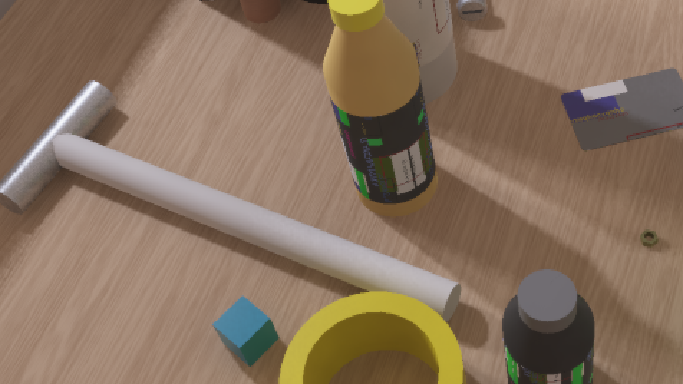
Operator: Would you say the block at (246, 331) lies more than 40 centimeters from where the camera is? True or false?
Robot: true
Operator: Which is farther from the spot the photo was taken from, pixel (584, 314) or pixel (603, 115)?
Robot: pixel (603, 115)
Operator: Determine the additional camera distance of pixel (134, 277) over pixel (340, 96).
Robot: 9.9 centimeters
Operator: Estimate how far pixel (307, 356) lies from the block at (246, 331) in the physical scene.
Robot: 5.8 centimeters
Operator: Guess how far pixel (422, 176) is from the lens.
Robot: 64.9 centimeters
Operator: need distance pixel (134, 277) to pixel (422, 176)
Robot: 20.5 centimeters
